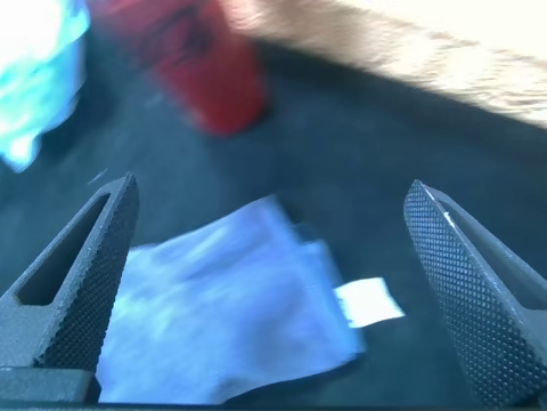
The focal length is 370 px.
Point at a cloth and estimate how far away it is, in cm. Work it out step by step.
Location: (223, 303)
Opposite edges: (201, 228), (263, 386)
Apparent size = √((263 - 201)² + (386 - 228)²) = 170 px
Physical size ≈ 10.3 cm
Depth = focal length · physical size / apparent size = 370 · 10.3 / 170 = 22.4 cm
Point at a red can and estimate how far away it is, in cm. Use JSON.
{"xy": [194, 69], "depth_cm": 18.0}
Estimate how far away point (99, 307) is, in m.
0.091
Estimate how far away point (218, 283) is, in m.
0.230
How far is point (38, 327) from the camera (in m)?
0.072
